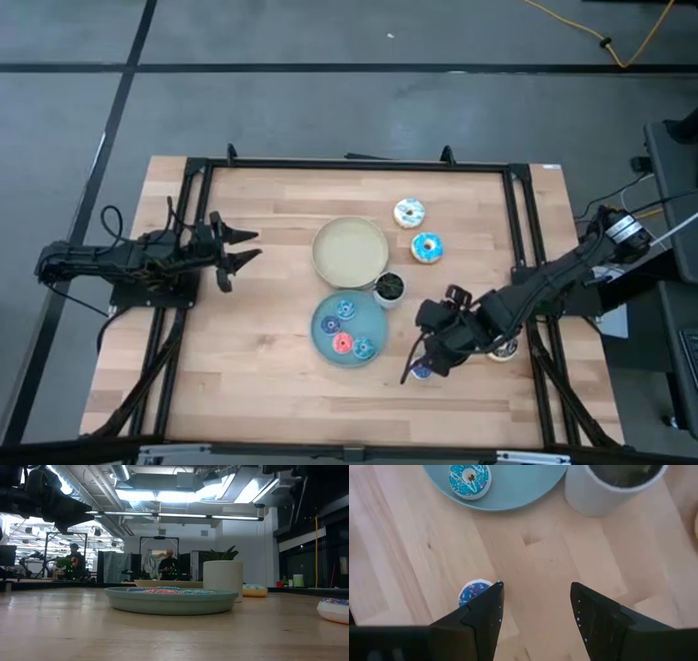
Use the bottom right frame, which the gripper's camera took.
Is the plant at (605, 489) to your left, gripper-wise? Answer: no
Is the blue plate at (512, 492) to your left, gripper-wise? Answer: yes
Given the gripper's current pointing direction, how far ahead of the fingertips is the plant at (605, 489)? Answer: Approximately 6.4 centimetres.
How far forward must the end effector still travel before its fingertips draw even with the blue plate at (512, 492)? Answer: Looks like 13.4 centimetres.
